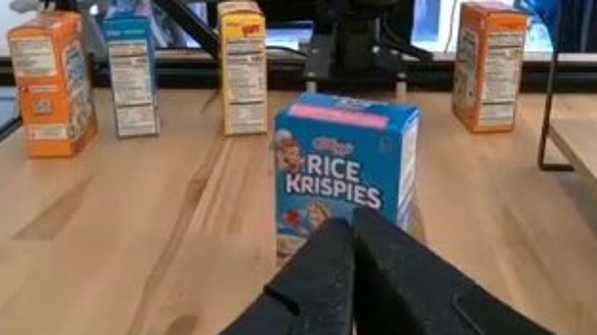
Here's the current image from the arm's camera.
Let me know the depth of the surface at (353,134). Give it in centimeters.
Roughly 33.3 cm from the viewpoint.
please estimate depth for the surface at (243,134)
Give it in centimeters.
It's about 63.2 cm away.
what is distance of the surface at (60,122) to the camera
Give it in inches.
That's 22.4 in.
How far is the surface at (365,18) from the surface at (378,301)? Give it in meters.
Somewhere around 0.666 m.
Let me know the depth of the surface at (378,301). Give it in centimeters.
It's 8.3 cm away.
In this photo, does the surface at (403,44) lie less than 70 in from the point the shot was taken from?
Yes.
